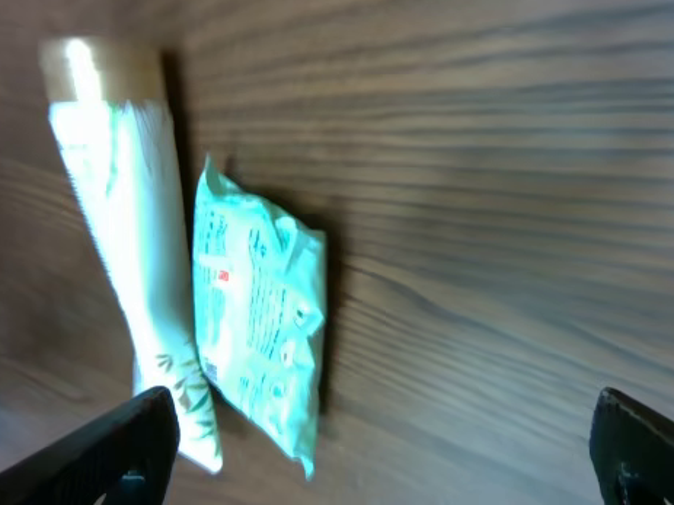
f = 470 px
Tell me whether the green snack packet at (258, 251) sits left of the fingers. yes
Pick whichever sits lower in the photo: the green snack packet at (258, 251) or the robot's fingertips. the robot's fingertips
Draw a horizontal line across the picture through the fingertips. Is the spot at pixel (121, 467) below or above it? below
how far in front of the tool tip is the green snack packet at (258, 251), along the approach 0.102 m
